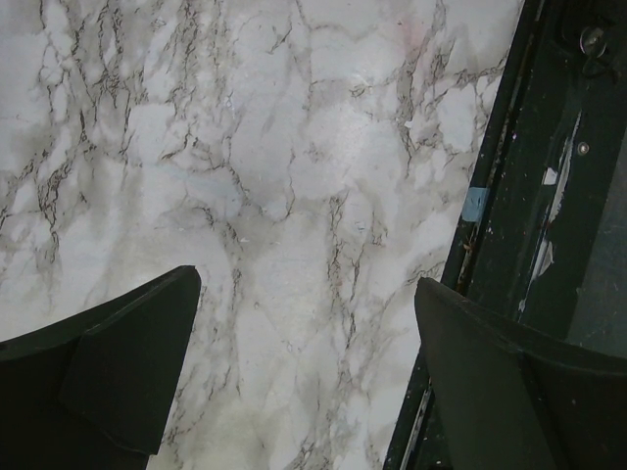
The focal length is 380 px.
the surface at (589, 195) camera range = 37.0 cm.
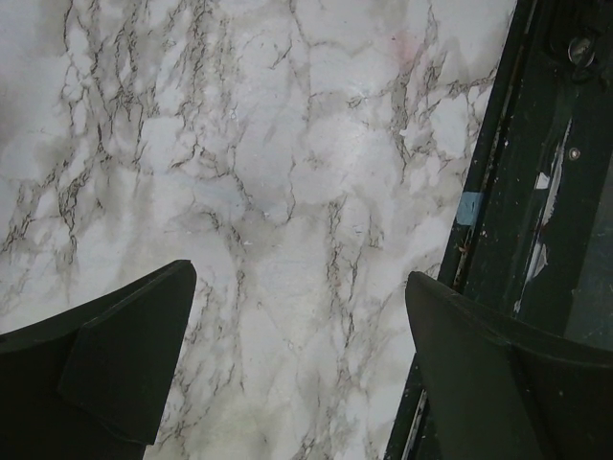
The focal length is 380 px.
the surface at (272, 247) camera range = 30.7 cm.
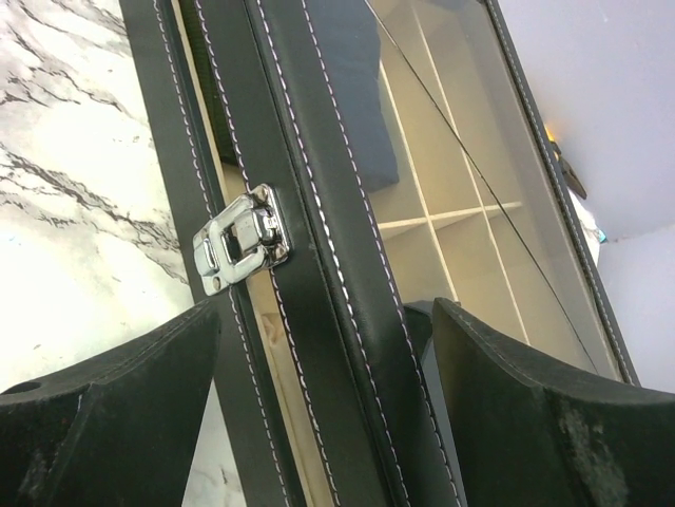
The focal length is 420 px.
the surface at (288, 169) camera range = 13.2 cm.
